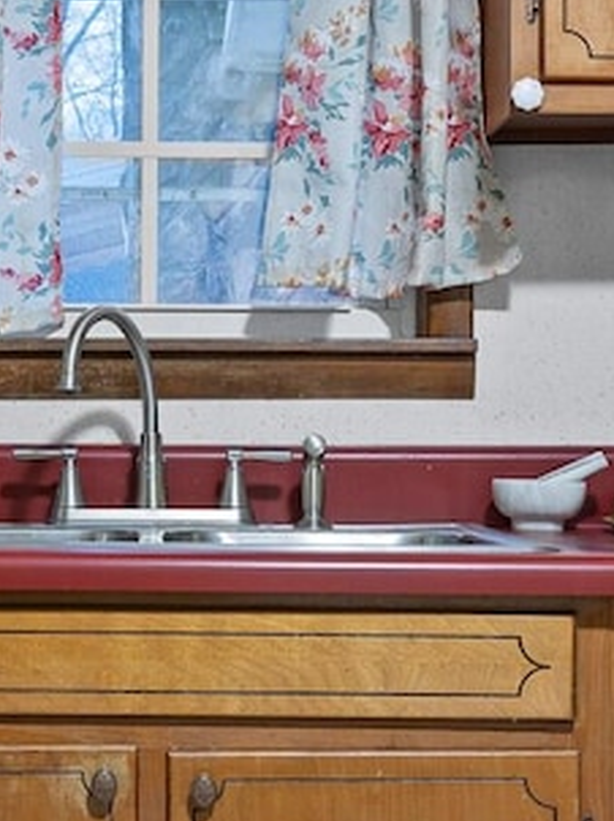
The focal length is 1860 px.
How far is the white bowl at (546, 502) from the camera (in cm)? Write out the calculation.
Edges: (490, 502), (587, 502)
Actual size ≈ 13.0 cm
Apparent size = 587 - 490 = 97 px
Depth = focal length * actual size / apparent size = 1860 * 13.0 / 97 = 249.3 cm
